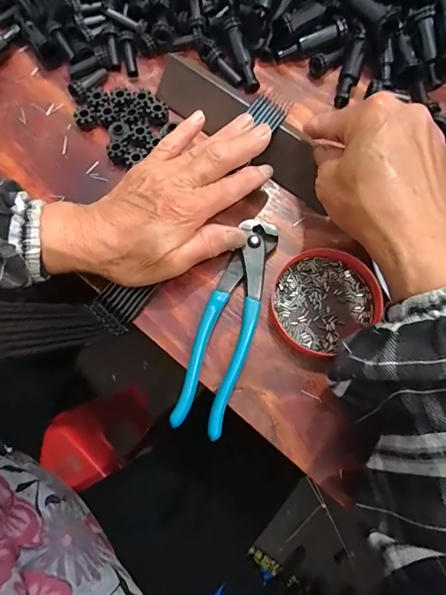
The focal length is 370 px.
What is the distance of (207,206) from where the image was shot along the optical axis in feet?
0.867

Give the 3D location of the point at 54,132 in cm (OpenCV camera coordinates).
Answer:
(-15.3, -15.0, 33.8)

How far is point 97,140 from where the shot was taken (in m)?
0.334

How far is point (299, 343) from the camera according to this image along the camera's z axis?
0.278 meters

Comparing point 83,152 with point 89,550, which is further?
point 83,152

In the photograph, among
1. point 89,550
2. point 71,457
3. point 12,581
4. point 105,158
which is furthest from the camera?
point 71,457

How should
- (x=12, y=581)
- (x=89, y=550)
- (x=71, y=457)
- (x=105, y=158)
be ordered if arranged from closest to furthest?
(x=12, y=581) → (x=89, y=550) → (x=105, y=158) → (x=71, y=457)

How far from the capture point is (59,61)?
1.168ft

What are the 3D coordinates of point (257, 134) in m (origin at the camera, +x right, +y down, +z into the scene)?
(0.026, -0.125, 0.286)

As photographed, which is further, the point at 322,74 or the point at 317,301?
the point at 322,74

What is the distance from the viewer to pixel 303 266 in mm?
292

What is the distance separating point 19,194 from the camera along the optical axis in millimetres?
253

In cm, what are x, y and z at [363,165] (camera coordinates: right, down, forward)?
(7.8, -7.3, 20.5)

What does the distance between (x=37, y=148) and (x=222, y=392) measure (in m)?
0.270

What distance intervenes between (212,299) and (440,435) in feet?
0.552

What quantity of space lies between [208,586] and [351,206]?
42.1cm

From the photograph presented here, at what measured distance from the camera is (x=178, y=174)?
0.879 feet

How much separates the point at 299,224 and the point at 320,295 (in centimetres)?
6.5

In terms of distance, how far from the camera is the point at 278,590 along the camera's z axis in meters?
0.920

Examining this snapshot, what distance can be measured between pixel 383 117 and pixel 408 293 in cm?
9.9

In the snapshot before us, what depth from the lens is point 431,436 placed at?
0.171 metres

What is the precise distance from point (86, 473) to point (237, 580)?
609 mm

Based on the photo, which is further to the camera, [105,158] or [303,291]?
[105,158]
